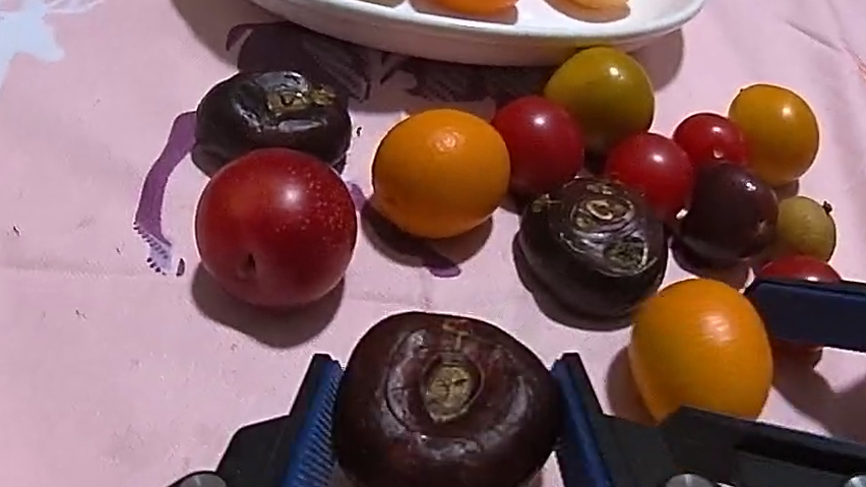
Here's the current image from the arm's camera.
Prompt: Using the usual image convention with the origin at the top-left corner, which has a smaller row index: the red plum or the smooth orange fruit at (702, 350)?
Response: the red plum

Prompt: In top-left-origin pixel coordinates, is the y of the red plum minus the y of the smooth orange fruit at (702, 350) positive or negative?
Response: negative

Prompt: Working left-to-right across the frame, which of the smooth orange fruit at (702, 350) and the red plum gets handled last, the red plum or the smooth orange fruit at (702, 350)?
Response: the smooth orange fruit

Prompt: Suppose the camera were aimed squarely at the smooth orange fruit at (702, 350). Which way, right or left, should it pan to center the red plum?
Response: left

